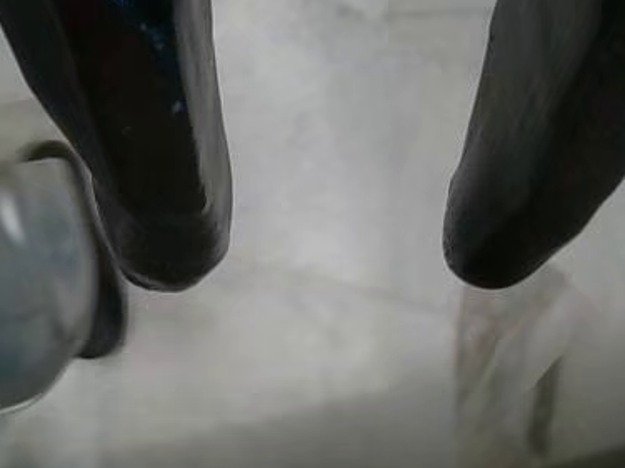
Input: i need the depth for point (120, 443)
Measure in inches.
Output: About 22.4 in from the camera.
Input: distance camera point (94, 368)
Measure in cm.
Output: Close to 57.2 cm.
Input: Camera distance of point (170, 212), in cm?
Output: 7.6 cm, roughly.
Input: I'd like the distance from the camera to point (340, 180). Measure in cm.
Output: Point (340, 180) sits about 64.2 cm away.
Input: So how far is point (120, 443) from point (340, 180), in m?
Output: Looks like 0.317 m.
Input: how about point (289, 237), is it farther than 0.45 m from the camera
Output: Yes.
